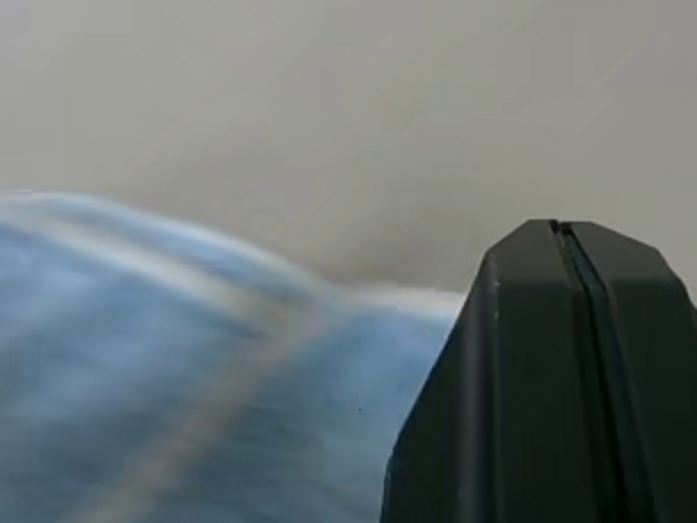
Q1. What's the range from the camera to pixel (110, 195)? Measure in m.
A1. Maybe 0.312 m.

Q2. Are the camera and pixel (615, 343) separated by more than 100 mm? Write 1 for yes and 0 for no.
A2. 0

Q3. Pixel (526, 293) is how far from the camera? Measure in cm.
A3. 7.2 cm or so.

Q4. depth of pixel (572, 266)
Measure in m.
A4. About 0.078 m.

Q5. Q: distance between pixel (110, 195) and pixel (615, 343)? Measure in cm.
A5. ~26.4 cm

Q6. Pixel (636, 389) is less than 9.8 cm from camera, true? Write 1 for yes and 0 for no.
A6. 1

